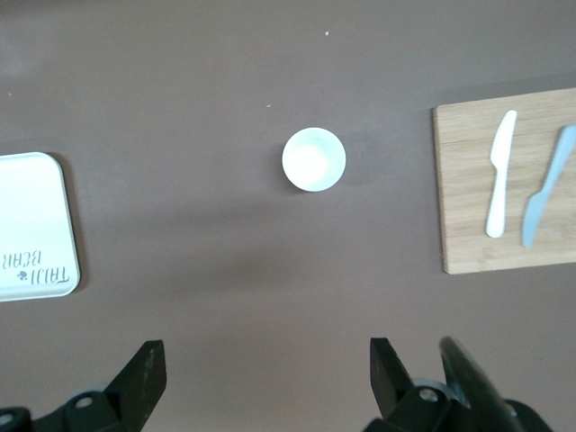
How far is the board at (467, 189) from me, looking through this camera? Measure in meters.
Its depth is about 0.486 m.
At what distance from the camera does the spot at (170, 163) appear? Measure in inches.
I'd say 20.2 in.
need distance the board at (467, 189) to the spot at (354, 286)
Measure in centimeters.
Roughly 21.3 cm in a straight line.
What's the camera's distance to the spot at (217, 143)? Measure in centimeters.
Roughly 50.5 cm.
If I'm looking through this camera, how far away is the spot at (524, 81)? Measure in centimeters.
Its depth is about 47.5 cm.
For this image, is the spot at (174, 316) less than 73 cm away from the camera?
yes
